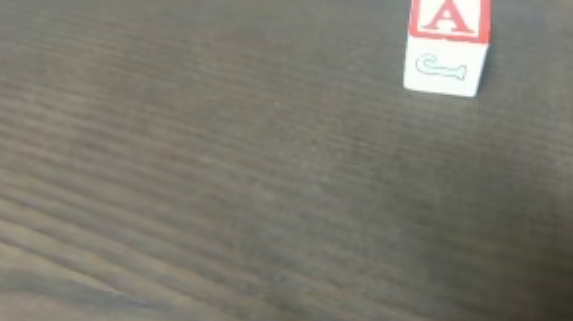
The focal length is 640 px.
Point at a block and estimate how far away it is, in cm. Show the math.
Pixel: (449, 14)
Edge pixels: (409, 36), (489, 44)
Span in pixels = √((489 − 409)² + (44 − 36)²) = 80 px
Real span ≈ 3.0 cm
Distance = focal length × real span / span in pixels = 640 × 3.0 / 80 = 24.0 cm
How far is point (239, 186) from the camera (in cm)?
23.7
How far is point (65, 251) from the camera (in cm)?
22.2
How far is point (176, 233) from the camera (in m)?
0.226
